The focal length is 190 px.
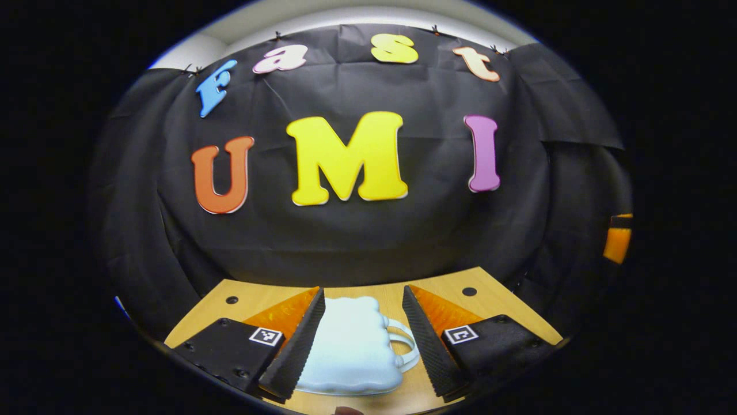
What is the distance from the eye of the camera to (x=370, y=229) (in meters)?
0.521

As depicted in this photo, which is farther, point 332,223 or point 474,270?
point 474,270

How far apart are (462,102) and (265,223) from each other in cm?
80.7

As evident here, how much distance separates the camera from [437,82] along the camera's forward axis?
18.05 inches

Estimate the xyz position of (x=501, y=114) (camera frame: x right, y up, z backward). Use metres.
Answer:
(0.531, 0.427, -0.482)

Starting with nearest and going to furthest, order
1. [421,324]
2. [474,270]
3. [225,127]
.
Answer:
[421,324] < [225,127] < [474,270]

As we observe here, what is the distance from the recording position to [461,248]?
0.574m

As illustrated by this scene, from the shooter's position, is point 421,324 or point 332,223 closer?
point 421,324

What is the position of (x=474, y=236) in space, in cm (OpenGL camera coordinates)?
(38.0, -10.9, -56.7)

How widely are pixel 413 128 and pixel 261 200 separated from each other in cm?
51.3

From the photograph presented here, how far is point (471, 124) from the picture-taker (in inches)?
19.00

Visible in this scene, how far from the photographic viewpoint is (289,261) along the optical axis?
53.2 cm

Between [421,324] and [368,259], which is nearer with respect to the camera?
[421,324]

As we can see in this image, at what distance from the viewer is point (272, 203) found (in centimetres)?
48.8

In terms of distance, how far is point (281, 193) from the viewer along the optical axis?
0.484 meters

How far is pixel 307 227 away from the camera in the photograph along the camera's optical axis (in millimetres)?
507

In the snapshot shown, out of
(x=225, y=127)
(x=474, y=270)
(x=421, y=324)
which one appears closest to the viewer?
(x=421, y=324)

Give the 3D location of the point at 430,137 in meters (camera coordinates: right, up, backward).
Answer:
(0.188, 0.244, -0.481)

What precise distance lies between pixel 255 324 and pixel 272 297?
587 millimetres

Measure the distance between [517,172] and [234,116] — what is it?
1068 mm

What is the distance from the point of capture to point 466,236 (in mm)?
563

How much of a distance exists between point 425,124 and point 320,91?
1.129ft

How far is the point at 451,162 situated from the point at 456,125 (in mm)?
151
